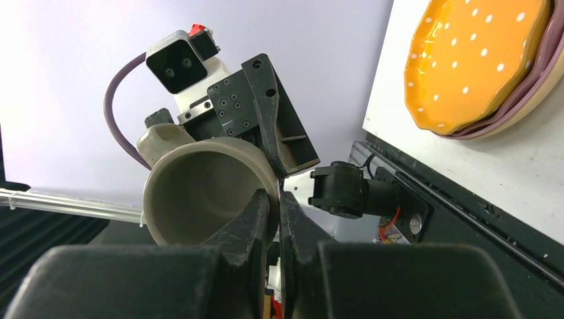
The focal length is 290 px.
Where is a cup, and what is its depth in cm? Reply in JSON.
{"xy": [208, 174], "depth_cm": 16.6}
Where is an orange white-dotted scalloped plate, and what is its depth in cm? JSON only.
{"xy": [476, 36], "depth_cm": 30.9}
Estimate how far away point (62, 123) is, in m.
0.728
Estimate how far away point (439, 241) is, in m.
0.387
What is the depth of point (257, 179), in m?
0.165
